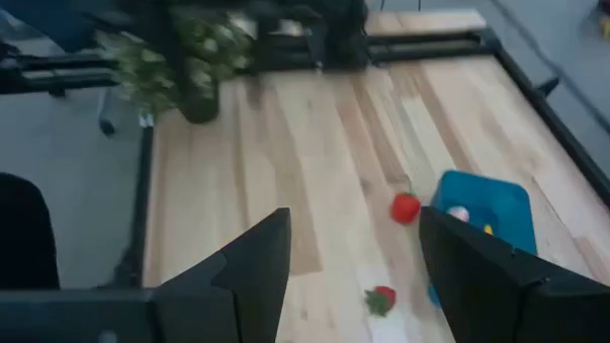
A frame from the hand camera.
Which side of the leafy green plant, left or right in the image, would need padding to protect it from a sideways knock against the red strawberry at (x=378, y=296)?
Right.
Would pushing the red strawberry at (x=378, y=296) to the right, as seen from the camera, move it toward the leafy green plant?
No.
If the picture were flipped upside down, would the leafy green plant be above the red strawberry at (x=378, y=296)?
No.
